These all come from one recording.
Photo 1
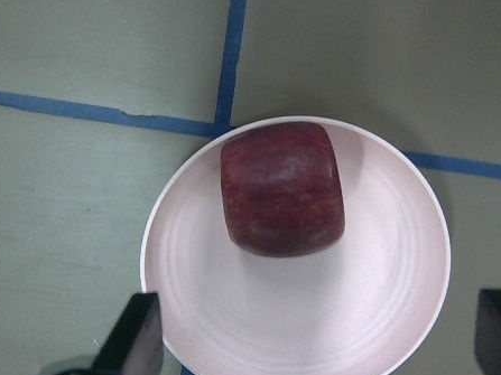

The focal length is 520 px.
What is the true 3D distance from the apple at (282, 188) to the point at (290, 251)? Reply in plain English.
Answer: I'd say 3.8 centimeters.
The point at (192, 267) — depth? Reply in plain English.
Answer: Approximately 35.3 centimeters.
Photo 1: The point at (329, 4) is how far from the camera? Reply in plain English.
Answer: 31.1 centimeters, roughly.
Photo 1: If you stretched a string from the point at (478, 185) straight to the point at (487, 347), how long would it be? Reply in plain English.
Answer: Roughly 23.3 centimeters.
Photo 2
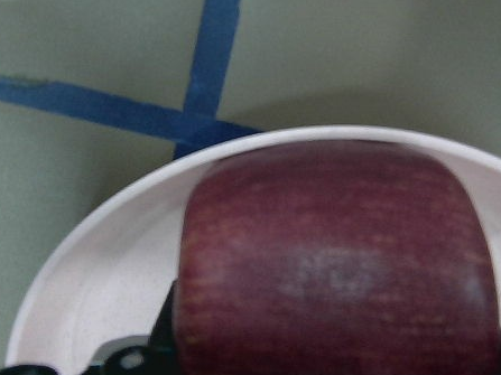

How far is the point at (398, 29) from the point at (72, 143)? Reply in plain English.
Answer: Close to 10.1 centimeters.
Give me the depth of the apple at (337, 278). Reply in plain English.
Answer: I'd say 10.3 centimeters.
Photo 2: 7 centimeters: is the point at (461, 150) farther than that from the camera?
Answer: yes
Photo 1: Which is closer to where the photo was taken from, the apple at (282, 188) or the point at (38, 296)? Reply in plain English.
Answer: The apple at (282, 188), I think.
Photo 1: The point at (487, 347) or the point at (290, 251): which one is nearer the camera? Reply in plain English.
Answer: The point at (487, 347), by the look of it.
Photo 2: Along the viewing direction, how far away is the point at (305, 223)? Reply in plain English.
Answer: The depth is 10.7 centimeters.
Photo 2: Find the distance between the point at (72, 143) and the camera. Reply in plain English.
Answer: Somewhere near 16.1 centimeters.
